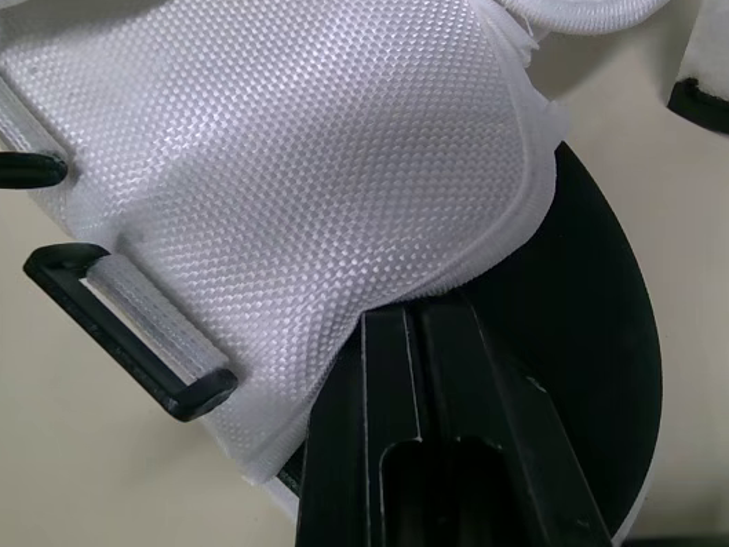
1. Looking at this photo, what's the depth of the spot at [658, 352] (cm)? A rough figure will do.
roughly 10 centimetres
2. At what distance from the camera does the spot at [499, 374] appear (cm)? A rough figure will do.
roughly 7 centimetres
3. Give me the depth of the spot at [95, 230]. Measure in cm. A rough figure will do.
roughly 9 centimetres
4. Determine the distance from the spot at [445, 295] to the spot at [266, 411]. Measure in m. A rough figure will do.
roughly 0.03 metres
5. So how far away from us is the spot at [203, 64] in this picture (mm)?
roughly 91 millimetres
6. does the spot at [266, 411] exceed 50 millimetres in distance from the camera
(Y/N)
Y
